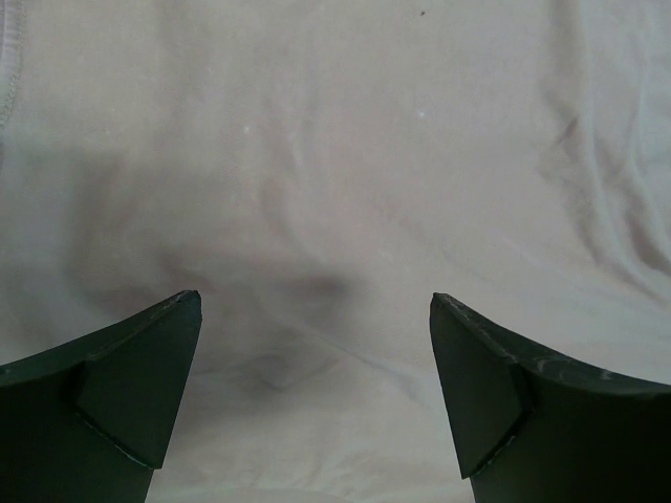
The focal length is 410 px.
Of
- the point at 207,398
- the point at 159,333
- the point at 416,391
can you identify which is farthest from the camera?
the point at 416,391

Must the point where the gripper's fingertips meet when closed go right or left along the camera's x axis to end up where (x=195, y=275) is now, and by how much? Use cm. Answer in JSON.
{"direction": "left", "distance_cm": 5.2}

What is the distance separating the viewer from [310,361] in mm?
211

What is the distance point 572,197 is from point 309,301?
0.18 m

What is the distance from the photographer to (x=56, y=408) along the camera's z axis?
0.239 feet

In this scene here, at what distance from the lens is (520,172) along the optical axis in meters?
0.24

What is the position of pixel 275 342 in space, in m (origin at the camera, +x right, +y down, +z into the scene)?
(-0.025, 0.042, 0.201)

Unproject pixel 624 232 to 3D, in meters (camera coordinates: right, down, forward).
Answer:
(0.210, -0.017, 0.289)

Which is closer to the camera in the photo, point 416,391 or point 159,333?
point 159,333

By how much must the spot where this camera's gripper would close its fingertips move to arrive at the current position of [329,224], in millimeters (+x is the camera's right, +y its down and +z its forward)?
(6, -31, 48)

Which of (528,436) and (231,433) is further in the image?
(231,433)

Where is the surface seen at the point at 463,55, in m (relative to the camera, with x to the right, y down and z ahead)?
(0.068, -0.100, 0.204)

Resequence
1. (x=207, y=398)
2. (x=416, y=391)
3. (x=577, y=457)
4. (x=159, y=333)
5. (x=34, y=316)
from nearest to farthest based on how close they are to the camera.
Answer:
1. (x=577, y=457)
2. (x=159, y=333)
3. (x=34, y=316)
4. (x=207, y=398)
5. (x=416, y=391)

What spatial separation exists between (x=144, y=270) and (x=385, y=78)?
13.8 centimetres

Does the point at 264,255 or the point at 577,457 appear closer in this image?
the point at 577,457

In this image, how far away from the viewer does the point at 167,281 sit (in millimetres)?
174

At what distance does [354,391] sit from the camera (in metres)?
0.23

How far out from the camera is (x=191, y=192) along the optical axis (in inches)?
6.67

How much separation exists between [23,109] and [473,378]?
0.17 meters

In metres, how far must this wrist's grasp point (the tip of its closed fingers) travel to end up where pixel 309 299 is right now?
0.05

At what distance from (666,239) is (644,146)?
8.3 cm

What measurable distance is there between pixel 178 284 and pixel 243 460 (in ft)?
0.33

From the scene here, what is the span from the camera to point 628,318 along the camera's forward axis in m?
0.31

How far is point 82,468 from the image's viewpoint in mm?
81

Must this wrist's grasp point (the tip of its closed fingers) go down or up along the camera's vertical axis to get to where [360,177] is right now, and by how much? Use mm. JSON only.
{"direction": "up", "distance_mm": 54}

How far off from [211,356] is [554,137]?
225 millimetres

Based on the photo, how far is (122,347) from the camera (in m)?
0.10
